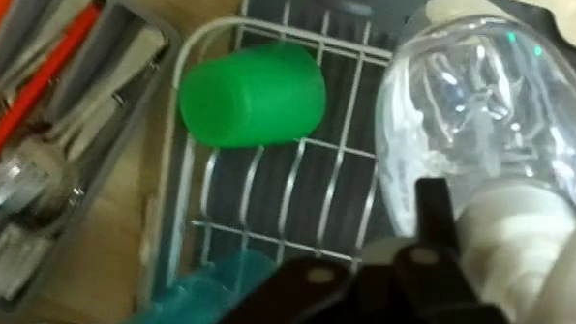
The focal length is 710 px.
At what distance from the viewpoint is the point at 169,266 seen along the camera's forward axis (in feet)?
1.93

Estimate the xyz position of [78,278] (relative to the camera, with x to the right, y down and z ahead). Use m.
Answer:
(-0.190, 0.107, 0.690)

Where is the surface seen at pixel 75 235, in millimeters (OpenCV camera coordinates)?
(-189, 66, 676)

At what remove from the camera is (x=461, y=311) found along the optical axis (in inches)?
3.96

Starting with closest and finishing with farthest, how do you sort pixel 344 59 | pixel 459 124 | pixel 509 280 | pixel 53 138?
pixel 509 280 < pixel 459 124 < pixel 344 59 < pixel 53 138

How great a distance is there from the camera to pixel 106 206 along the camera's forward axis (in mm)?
662

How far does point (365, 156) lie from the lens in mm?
550

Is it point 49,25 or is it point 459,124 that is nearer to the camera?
point 459,124

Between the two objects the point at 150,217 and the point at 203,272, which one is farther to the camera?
the point at 150,217

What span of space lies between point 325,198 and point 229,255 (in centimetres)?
9.4

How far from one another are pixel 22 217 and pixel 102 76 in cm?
15.2

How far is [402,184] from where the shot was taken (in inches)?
7.42

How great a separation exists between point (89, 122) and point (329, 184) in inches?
8.19

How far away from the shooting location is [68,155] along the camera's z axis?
2.044ft

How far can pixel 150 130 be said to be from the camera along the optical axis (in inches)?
24.73

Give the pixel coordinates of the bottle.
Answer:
(485, 98)

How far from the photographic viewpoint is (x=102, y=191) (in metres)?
0.66

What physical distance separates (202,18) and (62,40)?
110 mm

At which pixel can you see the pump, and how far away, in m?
(518, 233), 0.147 m
